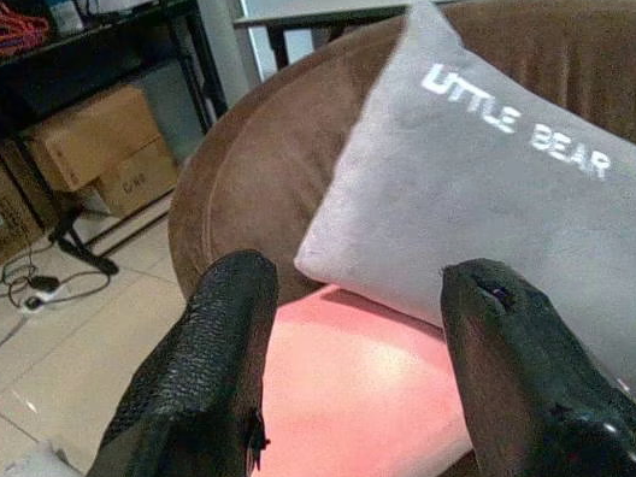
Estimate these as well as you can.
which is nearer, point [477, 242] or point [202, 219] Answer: point [477, 242]
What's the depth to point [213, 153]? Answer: 26.6 inches
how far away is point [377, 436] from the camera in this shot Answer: 15.9 inches
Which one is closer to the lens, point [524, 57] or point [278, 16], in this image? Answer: point [524, 57]
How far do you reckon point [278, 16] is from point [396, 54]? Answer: 28.1 inches
